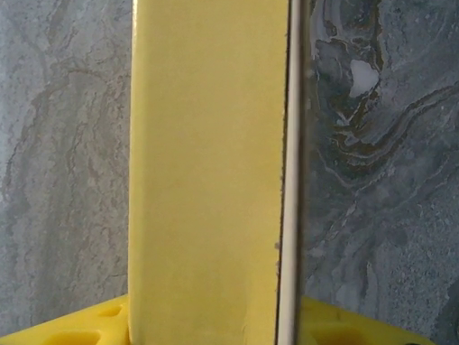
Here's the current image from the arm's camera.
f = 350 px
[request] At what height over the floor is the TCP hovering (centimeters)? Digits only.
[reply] 10.6
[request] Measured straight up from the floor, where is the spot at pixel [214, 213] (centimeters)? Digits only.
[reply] 13.5
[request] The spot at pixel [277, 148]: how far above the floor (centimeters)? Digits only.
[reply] 13.8
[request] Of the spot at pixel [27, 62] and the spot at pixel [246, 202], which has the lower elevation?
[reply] spot at pixel [27, 62]
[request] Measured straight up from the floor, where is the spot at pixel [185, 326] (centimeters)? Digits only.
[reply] 13.4
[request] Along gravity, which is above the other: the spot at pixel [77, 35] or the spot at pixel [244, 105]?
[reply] spot at pixel [244, 105]
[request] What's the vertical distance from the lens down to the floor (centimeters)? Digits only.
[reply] 19.7
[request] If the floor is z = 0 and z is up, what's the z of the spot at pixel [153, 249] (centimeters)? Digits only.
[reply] 13.3
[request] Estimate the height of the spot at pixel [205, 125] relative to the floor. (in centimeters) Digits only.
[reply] 13.6
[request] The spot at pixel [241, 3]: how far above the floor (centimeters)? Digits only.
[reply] 13.8
